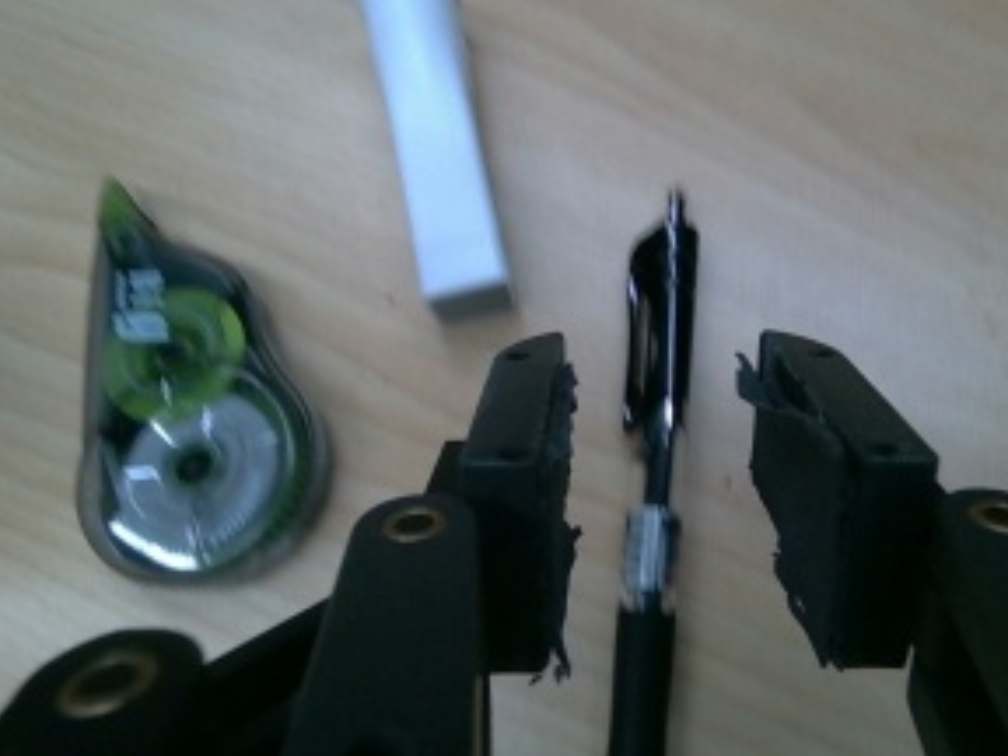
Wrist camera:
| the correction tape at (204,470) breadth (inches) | 1.8 |
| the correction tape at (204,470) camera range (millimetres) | 159 |
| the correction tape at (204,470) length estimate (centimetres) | 7.0 |
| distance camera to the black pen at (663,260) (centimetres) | 18.4 |
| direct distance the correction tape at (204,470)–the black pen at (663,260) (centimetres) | 11.2 |
